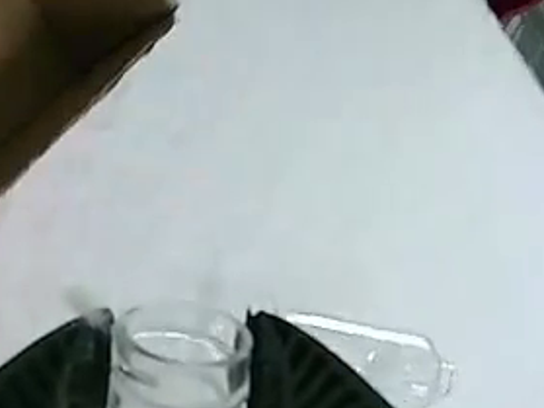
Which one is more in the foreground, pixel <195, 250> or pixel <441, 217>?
pixel <195, 250>
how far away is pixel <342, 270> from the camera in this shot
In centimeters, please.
37.6 cm
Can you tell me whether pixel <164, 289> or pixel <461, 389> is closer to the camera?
pixel <164, 289>
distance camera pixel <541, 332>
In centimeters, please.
45.5 cm
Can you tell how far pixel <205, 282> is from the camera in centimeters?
33.1 cm
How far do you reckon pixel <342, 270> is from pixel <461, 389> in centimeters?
8.7 cm
